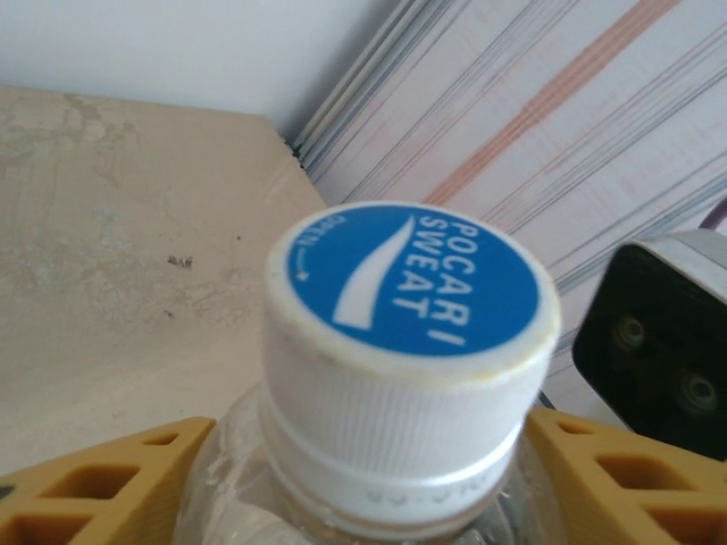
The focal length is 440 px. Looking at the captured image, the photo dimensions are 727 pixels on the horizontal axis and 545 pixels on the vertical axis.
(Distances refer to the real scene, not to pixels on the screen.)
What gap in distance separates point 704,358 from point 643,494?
0.151ft

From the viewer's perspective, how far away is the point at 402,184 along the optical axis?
2.540 feet

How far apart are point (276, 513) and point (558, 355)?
0.682 metres

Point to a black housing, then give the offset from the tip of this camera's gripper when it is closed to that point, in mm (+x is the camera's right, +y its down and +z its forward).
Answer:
(665,340), offset (65, -19, 1)

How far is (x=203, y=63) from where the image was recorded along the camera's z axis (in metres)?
0.651

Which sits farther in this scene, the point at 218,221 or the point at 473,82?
the point at 473,82

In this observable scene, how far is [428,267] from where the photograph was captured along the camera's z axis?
7.0 cm

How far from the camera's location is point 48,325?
1.284ft

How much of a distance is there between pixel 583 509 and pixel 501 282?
0.037 meters

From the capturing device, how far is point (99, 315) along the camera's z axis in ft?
1.395

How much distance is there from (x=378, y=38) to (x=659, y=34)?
0.401m

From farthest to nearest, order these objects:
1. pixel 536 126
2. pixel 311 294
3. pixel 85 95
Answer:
pixel 536 126 → pixel 85 95 → pixel 311 294

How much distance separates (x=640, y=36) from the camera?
0.547 m

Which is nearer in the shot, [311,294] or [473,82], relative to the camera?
[311,294]

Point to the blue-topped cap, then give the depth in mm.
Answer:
(411, 294), 65 mm

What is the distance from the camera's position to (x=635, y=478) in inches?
2.77

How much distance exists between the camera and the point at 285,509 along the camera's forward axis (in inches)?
2.82

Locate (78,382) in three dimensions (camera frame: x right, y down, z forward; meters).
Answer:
(-0.244, 0.098, 0.381)

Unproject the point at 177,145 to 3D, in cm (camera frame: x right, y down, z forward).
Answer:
(-25.9, -17.7, 63.0)
